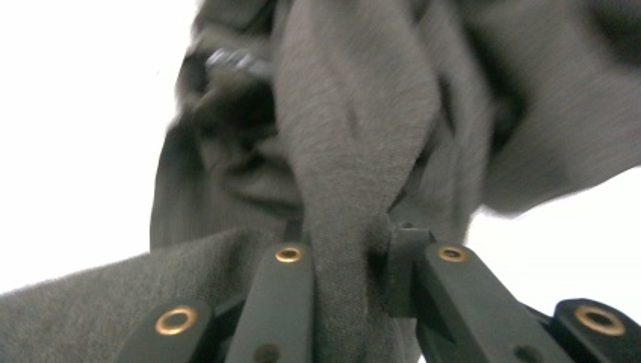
<question>Would you say point [610, 220] sits under 400 millimetres away from the camera? (yes/no)</question>
<answer>yes</answer>
<question>Are the camera and point [596, 248] more than 100 millimetres apart? (yes/no)</question>
<answer>yes</answer>
<question>I'd like the distance from the camera to point [100, 94]. Roughly is fine. Don't use digits.</question>
<answer>one hundred ninety-three millimetres</answer>
<question>Camera-to-point [105, 191] range? Roughly is fine. Don't use digits.</question>
<answer>one hundred sixty-one millimetres</answer>
<question>What's the depth to point [108, 191]? Roughly is fine. Don't use digits.</question>
<answer>one hundred sixty-two millimetres</answer>
<question>Depth order question: does point [445, 218] come after point [351, 292] going away from the camera? (yes/no)</question>
<answer>yes</answer>
